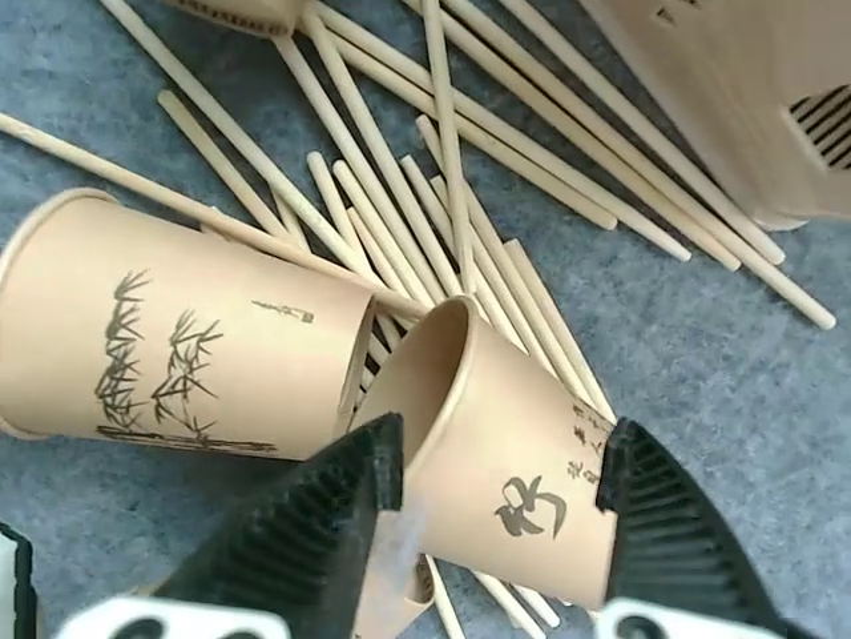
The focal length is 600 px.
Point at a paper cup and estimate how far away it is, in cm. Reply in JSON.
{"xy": [503, 449], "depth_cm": 14.8}
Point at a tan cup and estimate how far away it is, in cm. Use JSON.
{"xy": [149, 332], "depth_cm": 14.8}
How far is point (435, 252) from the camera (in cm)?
20.5
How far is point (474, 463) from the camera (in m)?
0.145
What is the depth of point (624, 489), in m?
0.103
